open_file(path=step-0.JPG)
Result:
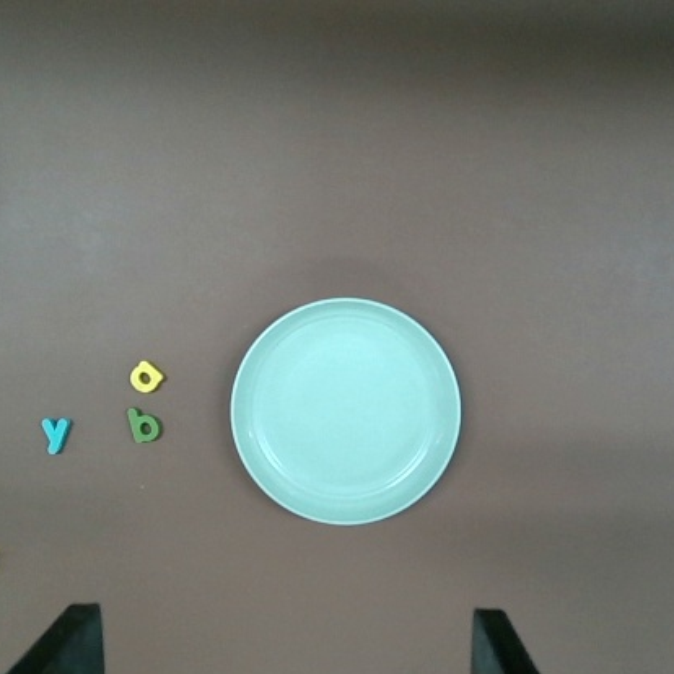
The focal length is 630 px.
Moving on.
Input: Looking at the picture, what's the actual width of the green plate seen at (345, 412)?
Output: 201 mm.
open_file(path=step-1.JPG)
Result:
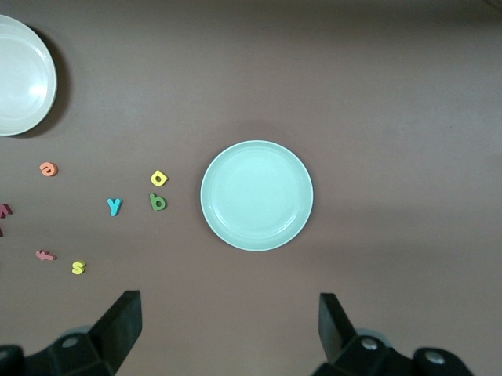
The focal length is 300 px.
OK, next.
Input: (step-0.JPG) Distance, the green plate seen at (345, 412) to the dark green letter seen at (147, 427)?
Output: 183 mm.
